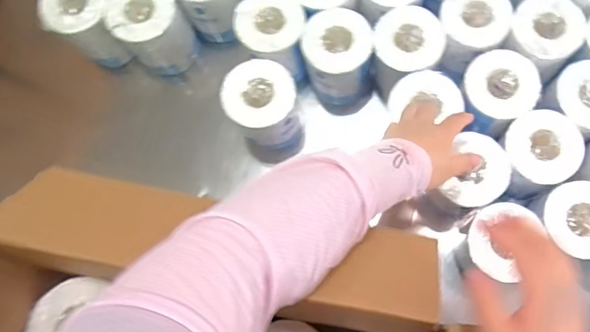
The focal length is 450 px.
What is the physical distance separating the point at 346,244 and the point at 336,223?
0.033 meters

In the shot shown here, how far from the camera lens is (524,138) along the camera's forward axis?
56.0 cm

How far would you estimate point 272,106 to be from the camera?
63.6cm

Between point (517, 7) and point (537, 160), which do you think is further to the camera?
point (517, 7)

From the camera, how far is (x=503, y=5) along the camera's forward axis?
2.047 feet

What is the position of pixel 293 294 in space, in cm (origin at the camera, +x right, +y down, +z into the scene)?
(0.0, 9.4, 32.6)

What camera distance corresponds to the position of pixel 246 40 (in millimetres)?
663

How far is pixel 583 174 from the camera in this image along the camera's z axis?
540mm

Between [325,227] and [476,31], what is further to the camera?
[476,31]

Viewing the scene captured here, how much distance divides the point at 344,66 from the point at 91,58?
0.423 m

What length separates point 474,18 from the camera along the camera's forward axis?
62.4 centimetres

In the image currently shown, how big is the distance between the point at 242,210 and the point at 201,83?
1.760 feet

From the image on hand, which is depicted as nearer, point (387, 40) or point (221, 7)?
point (387, 40)

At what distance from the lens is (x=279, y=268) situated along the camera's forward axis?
0.997ft

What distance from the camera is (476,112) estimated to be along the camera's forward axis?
588 millimetres

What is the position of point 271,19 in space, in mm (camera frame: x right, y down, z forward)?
(-29, -206, 668)

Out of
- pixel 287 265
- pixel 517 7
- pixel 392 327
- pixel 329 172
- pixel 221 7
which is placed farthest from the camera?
pixel 221 7

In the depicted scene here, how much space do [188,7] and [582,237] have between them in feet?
2.073

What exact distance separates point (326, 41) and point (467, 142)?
23.9cm

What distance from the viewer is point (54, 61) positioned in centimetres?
97.2

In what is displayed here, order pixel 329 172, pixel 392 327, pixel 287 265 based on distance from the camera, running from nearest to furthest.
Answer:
pixel 287 265 < pixel 329 172 < pixel 392 327

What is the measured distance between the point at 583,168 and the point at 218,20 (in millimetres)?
562

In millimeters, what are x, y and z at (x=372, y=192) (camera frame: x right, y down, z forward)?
(67, 23, 379)
